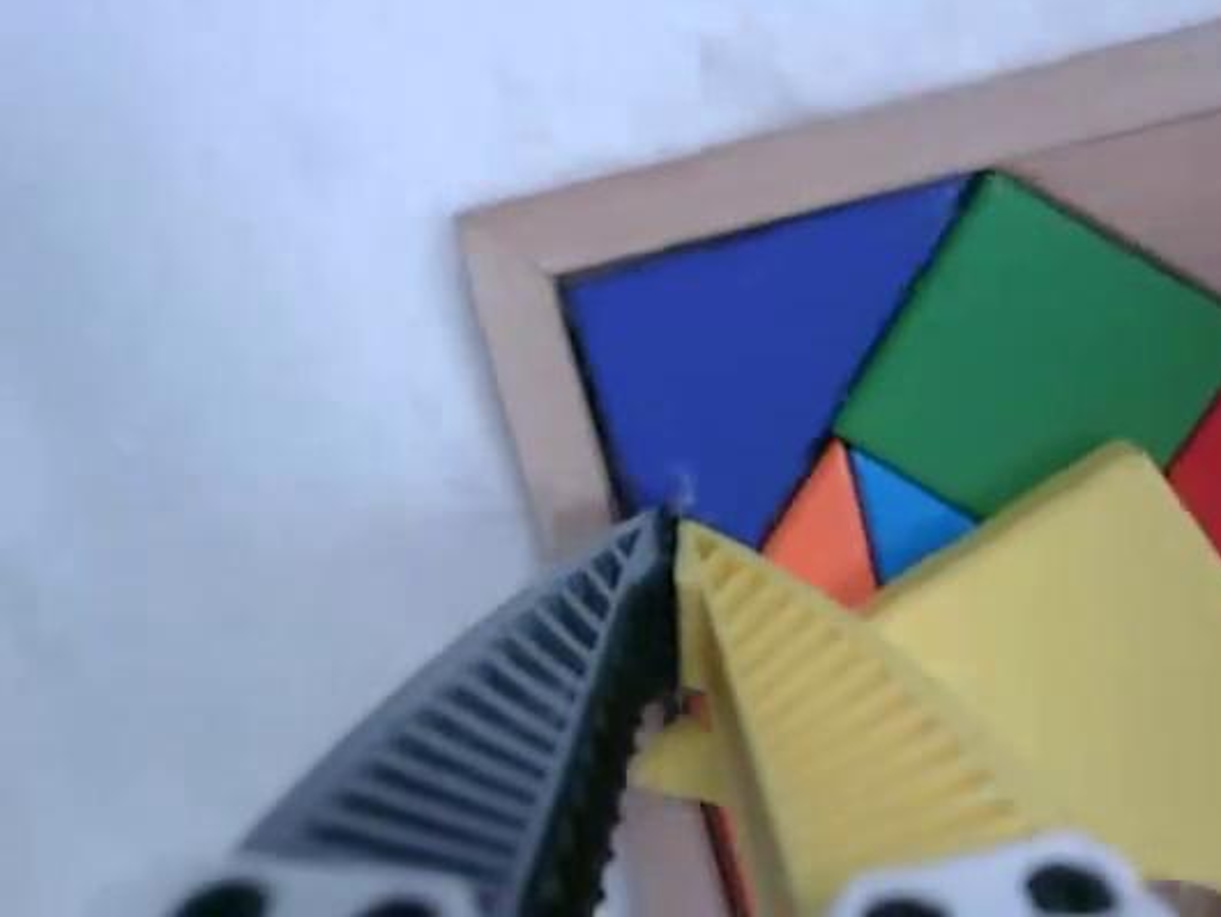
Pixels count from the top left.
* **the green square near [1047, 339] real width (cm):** 3
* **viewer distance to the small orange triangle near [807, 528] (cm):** 12
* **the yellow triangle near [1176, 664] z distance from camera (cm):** 11
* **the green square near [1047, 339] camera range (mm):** 117
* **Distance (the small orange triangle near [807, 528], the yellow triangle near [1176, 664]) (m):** 0.04
